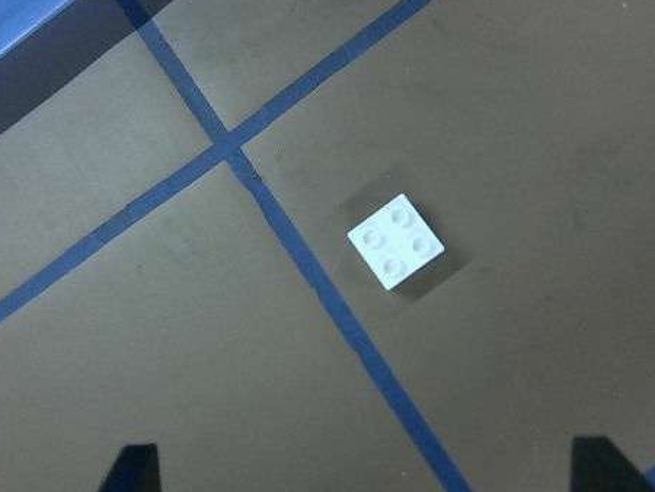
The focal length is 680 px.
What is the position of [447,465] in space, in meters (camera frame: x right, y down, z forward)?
(0.055, 0.100, 0.315)

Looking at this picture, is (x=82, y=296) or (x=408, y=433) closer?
(x=408, y=433)

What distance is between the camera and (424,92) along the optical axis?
1.071 feet

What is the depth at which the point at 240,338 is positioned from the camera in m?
0.33

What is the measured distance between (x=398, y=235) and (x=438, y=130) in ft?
0.19

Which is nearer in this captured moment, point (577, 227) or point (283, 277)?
point (577, 227)

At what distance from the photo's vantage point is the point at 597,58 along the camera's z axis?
1.029ft

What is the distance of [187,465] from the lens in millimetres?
335

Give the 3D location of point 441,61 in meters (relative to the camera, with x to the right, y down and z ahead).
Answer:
(0.055, -0.089, 0.326)

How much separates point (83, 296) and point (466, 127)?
21.1cm

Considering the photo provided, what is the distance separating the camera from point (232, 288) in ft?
1.10

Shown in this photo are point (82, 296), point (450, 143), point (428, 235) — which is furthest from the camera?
point (82, 296)

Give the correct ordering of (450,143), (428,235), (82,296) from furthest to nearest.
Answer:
(82,296)
(450,143)
(428,235)

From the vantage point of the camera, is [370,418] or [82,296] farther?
[82,296]

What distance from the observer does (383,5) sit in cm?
33.2

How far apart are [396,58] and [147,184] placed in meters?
0.14

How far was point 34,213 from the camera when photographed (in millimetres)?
357

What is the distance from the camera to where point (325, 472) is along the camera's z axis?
12.73 inches

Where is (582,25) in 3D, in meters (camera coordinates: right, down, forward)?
(0.120, -0.103, 0.316)

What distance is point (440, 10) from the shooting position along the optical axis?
0.33 meters

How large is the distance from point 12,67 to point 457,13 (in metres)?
0.24

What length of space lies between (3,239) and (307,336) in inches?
6.81

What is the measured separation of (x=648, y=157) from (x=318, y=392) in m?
0.19
